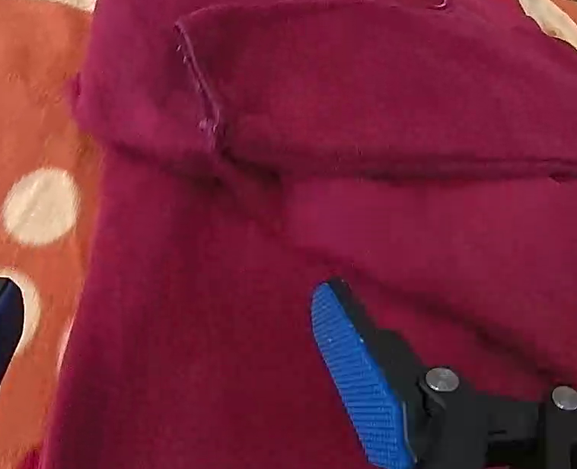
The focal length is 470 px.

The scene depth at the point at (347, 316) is 10.5 centimetres.
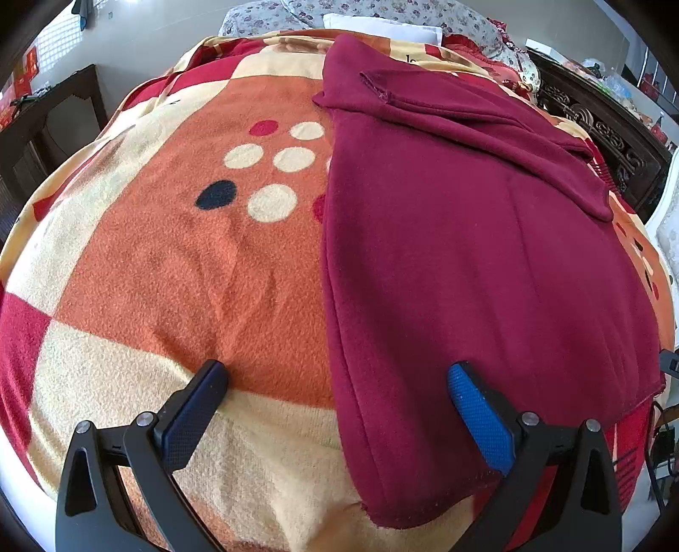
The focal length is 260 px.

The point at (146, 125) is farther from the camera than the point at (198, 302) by 6.4 centimetres.
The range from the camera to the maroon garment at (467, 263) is 13.3 centimetres.
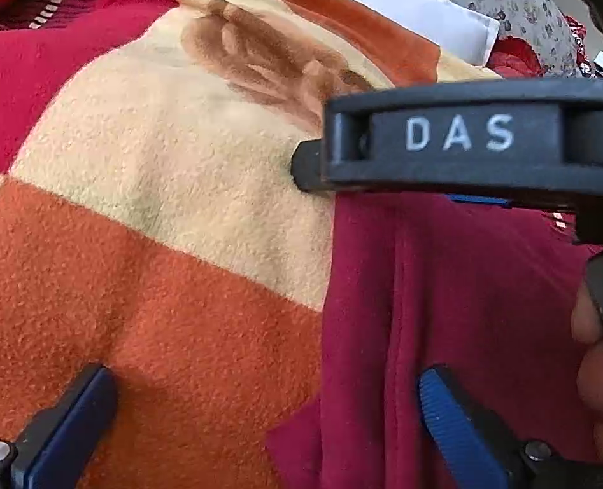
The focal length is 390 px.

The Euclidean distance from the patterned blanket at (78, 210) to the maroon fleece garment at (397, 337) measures 11.2 centimetres.
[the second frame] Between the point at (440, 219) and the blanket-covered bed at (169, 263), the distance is 16.3 centimetres.
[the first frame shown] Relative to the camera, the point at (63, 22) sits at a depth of 20.6 centimetres.
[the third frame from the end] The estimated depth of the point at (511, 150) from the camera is 23.2 centimetres.
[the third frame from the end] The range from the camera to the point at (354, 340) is 9.9 centimetres.
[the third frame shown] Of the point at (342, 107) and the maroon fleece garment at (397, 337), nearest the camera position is the point at (342, 107).
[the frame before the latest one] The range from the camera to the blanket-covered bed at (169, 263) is 12.6 centimetres.
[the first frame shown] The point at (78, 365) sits 13.5 centimetres from the camera.
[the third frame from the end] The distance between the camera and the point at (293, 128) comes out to 19.7 centimetres.
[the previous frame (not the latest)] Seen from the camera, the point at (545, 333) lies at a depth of 10.9 centimetres.
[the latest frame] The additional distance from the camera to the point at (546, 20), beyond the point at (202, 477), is 59.8 centimetres.
